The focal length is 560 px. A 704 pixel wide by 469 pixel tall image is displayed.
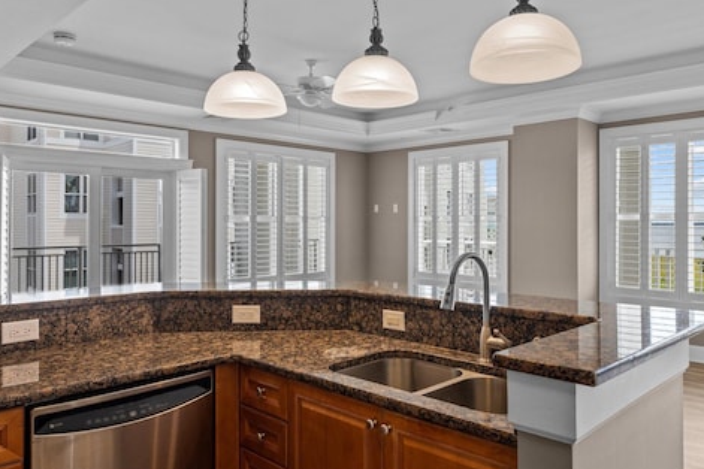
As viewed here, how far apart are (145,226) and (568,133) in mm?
4940

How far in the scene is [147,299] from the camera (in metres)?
2.62

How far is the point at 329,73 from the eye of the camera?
5193 mm

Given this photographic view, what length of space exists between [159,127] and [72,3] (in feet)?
9.51

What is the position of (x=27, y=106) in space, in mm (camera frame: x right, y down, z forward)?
(-2804, -1112, 4923)

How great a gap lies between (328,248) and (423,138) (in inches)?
76.8

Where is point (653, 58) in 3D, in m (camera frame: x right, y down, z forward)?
(2.60, -1.51, 4.64)

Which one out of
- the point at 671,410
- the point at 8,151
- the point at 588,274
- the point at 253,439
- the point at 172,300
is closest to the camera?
the point at 671,410

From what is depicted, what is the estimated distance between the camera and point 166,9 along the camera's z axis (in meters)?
3.68

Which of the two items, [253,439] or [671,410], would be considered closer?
[671,410]

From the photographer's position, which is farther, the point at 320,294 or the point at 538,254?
the point at 538,254

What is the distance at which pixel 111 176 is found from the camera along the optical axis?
17.8 ft

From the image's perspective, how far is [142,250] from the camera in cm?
751

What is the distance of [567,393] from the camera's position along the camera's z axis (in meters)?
1.24

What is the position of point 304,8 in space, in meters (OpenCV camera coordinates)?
(-0.31, -1.50, 3.65)

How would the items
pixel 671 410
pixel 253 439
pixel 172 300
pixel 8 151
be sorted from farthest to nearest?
1. pixel 8 151
2. pixel 172 300
3. pixel 253 439
4. pixel 671 410

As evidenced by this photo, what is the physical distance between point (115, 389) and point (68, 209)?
14.6 feet

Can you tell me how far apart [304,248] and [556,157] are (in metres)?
3.31

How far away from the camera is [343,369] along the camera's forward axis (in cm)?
214

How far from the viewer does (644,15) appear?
366 centimetres

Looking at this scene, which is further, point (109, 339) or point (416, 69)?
point (416, 69)

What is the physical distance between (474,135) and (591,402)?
18.7ft

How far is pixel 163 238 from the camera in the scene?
5.88 metres
